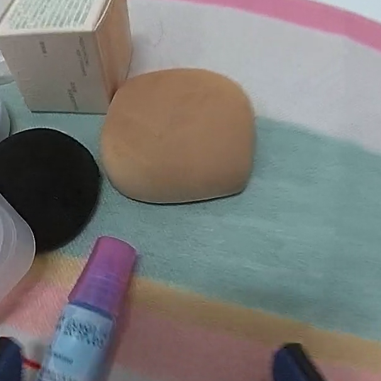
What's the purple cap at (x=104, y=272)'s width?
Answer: Probably around 15 mm.
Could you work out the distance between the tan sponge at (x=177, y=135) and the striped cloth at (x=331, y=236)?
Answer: Around 71 mm.
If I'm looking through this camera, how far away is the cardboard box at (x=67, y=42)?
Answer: Looks like 126 mm.
